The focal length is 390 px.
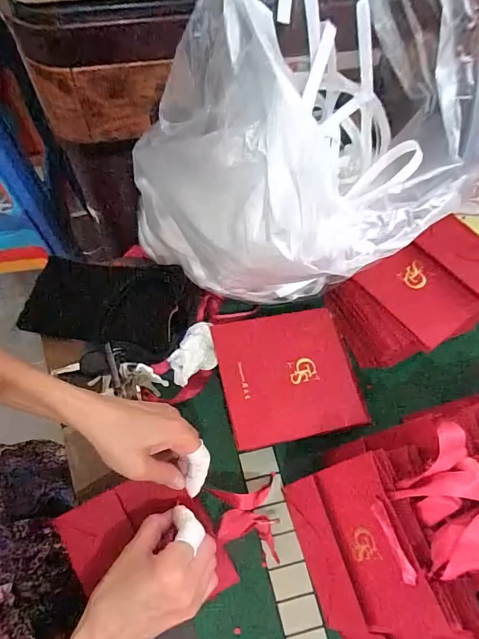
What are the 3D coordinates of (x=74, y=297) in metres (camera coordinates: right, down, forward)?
(-0.200, -0.013, 0.478)

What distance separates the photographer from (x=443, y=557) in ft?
0.857

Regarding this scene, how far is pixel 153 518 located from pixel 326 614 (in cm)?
19.3

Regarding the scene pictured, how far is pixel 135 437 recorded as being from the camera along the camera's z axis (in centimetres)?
31.5

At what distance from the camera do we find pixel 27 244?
92.6cm

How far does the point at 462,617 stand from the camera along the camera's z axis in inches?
9.78

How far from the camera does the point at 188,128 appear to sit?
348mm

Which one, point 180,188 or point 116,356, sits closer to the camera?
point 180,188

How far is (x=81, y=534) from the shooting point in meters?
0.342

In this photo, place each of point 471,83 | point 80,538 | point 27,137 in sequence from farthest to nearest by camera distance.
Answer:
point 27,137
point 80,538
point 471,83

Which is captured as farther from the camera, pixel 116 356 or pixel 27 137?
pixel 27 137

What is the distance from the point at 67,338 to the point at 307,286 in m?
0.285

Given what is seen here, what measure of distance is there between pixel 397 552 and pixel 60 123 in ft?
1.572

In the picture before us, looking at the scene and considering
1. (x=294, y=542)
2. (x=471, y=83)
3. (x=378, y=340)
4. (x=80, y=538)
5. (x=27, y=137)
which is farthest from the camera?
(x=27, y=137)

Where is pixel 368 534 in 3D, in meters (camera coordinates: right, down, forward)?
(0.108, 0.187, 0.304)

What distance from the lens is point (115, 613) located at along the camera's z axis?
24.5cm

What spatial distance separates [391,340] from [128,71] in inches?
13.76

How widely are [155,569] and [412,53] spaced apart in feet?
1.490

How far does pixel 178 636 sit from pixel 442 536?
0.260 meters

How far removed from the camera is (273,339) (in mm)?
436

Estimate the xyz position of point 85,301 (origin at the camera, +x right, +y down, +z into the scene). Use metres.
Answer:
(-0.187, -0.009, 0.478)

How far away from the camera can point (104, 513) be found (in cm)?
34.7

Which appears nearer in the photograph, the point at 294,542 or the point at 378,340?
the point at 294,542
